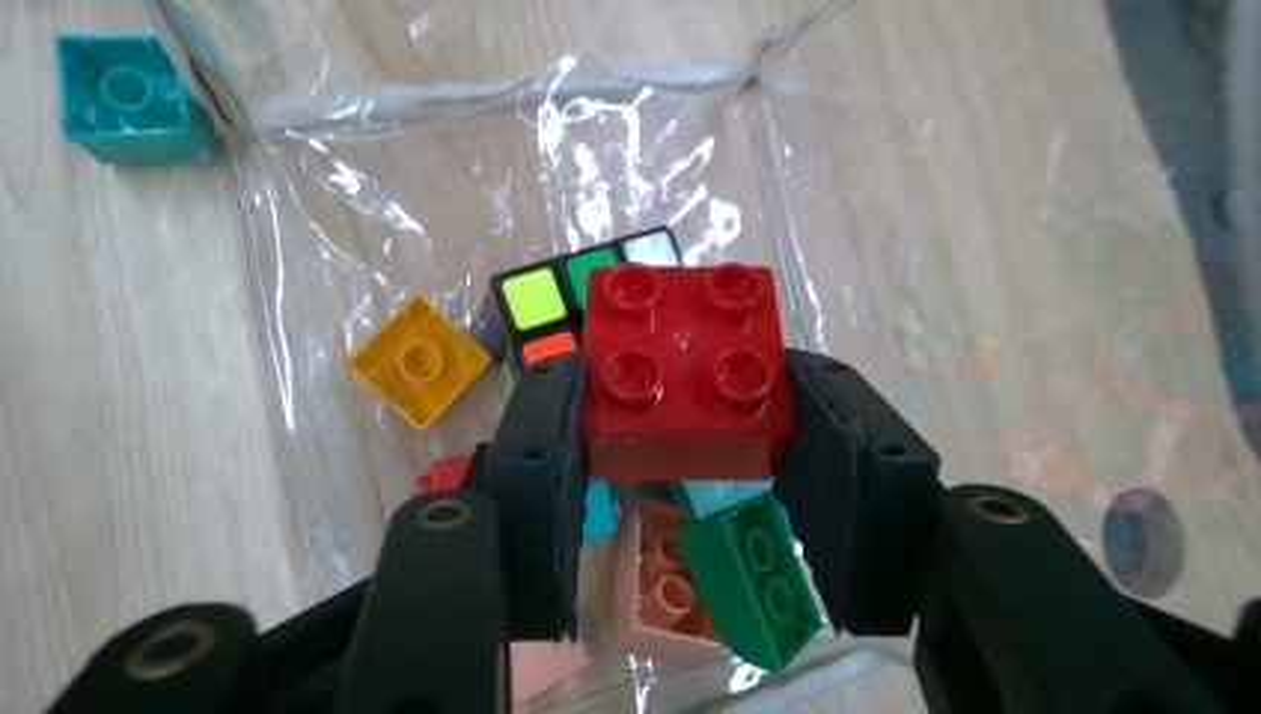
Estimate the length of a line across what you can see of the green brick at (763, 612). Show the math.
Actual size ≈ 4.8 cm
Edge pixels: (723, 512), (785, 667)
Size in pixels = √((785 - 723)² + (667 - 512)²) = 167 px
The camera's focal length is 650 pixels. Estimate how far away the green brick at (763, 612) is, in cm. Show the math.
Distance = focal length · actual size / size in pixels = 650 · 4.8 / 167 = 18.7 cm
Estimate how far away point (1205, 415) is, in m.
0.32
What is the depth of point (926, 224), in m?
0.29
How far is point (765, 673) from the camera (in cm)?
23.8
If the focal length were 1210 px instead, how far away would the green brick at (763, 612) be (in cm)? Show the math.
Distance = focal length · actual size / size in pixels = 1210 · 4.8 / 167 = 34.8 cm
